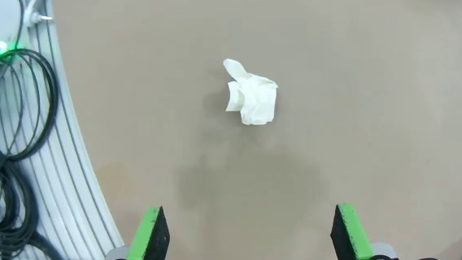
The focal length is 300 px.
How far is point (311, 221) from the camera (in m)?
0.33
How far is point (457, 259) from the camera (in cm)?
33.1
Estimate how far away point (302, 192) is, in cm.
32.6
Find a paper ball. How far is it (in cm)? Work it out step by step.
Location: (250, 97)
Edges: (228, 92), (276, 92)
Span in pixels = 276 - 228 = 48 px
Real span ≈ 5.1 cm
Depth = focal length · real span / span in pixels = 300 · 5.1 / 48 = 31.9 cm
